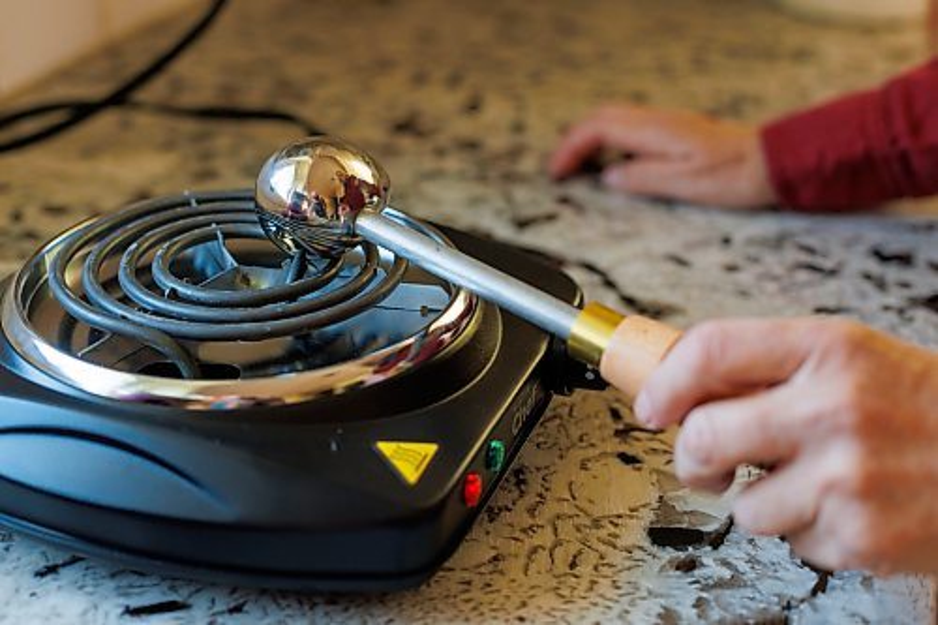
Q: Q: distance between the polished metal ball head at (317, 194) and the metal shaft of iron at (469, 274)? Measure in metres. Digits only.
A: 0.08
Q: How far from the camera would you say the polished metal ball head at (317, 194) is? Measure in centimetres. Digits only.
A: 83
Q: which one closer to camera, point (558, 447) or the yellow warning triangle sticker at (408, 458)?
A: yellow warning triangle sticker at (408, 458)
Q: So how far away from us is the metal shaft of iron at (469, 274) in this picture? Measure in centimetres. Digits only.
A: 79
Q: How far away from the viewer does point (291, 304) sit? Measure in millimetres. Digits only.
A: 799
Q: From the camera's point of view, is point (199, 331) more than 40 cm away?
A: Yes.
